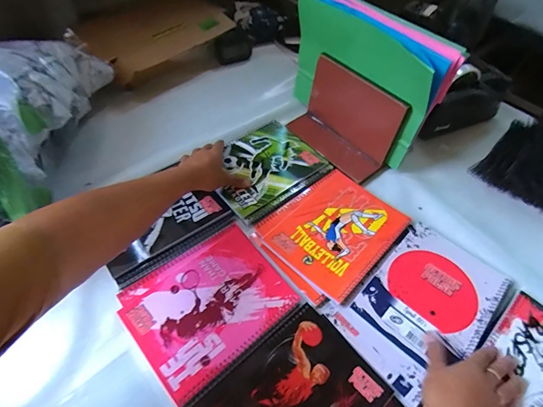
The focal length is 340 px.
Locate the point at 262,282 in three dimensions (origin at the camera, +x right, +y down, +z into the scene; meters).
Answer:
(-0.013, 0.111, 0.479)

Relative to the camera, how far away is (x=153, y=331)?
43.2cm

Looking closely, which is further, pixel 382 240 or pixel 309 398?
pixel 382 240

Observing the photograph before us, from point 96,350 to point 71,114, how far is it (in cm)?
39.0

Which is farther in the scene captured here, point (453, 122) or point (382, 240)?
point (453, 122)

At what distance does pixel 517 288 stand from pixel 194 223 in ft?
1.578

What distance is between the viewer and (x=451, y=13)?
3.865ft

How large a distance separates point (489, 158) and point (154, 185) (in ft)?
1.972

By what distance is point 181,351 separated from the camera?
419mm

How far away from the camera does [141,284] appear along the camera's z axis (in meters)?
0.470

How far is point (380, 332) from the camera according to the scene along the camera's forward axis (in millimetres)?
445

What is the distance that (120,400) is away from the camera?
1.281 ft

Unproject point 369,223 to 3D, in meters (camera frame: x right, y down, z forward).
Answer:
(0.156, 0.032, 0.541)

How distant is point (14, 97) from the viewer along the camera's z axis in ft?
1.609

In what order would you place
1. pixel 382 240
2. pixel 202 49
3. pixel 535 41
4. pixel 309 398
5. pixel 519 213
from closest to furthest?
pixel 309 398, pixel 382 240, pixel 519 213, pixel 202 49, pixel 535 41

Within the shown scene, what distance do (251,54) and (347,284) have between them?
0.617m

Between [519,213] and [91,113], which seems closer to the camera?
[519,213]

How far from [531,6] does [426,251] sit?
5.458 feet

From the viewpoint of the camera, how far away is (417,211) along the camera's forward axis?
1.885 feet

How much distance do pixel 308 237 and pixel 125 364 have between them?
295 mm

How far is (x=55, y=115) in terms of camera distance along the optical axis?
0.543m

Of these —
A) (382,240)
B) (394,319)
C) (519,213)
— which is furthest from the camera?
(519,213)

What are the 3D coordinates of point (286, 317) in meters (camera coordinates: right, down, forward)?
(0.019, 0.150, 0.451)
